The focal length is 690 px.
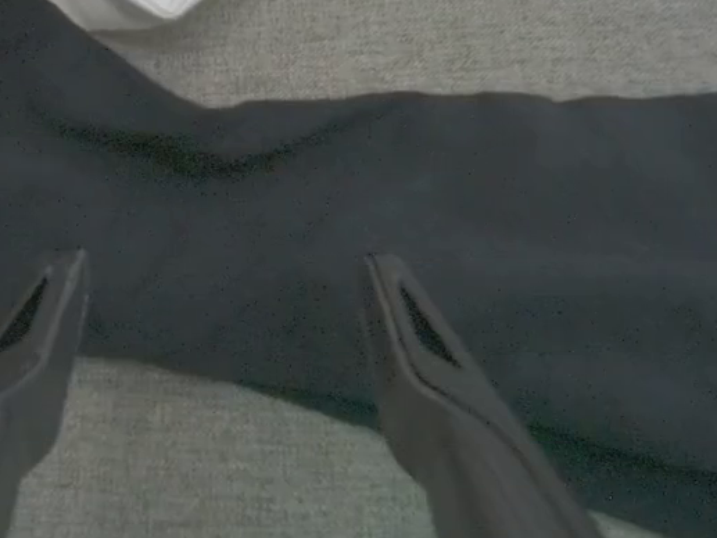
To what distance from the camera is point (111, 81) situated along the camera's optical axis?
12.3 centimetres

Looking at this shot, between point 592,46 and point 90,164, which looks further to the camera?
point 592,46

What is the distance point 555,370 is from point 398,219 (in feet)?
0.122

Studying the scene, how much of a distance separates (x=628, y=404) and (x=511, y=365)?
1.9cm

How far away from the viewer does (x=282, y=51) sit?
15.3 cm

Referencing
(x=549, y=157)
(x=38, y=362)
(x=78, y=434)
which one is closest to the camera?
(x=38, y=362)

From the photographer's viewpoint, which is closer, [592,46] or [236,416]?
[236,416]

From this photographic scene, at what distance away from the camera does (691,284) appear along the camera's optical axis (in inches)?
5.21

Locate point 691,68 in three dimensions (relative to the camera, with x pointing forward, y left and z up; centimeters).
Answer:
(15.6, -6.7, 4.2)

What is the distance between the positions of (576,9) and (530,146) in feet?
0.133

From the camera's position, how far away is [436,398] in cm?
8.5

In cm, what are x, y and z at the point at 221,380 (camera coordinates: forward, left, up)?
(12.5, 2.5, -2.1)

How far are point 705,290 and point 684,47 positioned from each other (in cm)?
5.7

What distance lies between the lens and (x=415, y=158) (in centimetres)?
14.2

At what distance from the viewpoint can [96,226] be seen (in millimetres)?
127

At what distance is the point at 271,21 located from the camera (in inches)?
6.17

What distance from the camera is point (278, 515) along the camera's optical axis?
0.118 metres

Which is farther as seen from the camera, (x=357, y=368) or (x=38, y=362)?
(x=357, y=368)

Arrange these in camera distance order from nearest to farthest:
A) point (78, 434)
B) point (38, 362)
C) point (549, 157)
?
point (38, 362), point (78, 434), point (549, 157)

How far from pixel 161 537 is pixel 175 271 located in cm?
4.7

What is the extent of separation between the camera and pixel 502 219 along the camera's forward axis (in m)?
0.139

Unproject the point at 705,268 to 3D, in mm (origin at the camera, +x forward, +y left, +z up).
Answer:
(135, -59, 1)

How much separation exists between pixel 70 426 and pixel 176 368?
0.073ft
